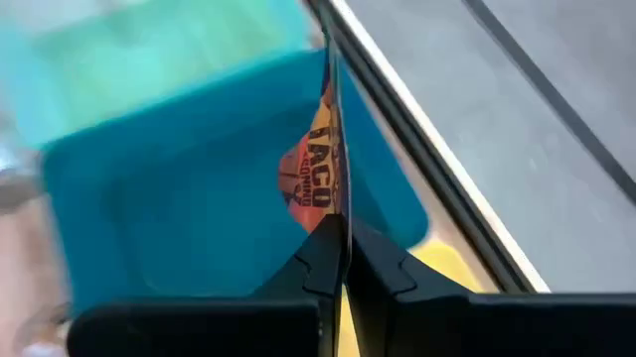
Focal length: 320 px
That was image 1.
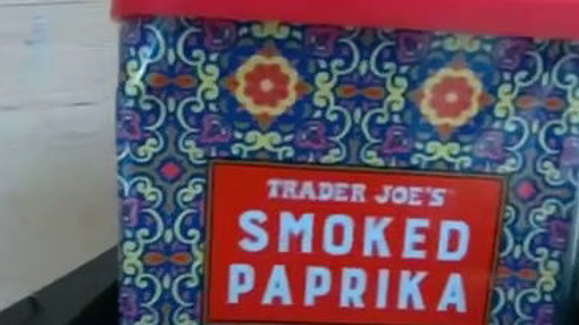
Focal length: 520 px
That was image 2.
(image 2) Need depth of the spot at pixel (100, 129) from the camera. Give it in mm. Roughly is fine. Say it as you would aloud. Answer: One hundred millimetres.
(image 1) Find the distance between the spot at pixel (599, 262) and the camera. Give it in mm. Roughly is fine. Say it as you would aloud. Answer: One thousand one hundred thirty-eight millimetres.
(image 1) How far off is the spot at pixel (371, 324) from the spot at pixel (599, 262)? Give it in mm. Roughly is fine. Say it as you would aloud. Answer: One thousand four hundred seventy-five millimetres.
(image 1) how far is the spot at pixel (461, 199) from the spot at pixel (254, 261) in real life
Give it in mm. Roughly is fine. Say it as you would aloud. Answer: One hundred ninety-seven millimetres.
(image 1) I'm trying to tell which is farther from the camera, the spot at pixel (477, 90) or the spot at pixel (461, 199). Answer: The spot at pixel (477, 90).
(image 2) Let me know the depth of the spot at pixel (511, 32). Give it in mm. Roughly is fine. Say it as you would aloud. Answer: Sixty-one millimetres.
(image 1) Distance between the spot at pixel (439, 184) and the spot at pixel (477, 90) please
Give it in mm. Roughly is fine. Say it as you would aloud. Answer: One thousand two hundred thirty millimetres.
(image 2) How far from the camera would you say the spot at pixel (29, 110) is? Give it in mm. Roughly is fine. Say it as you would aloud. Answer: Ninety-eight millimetres.
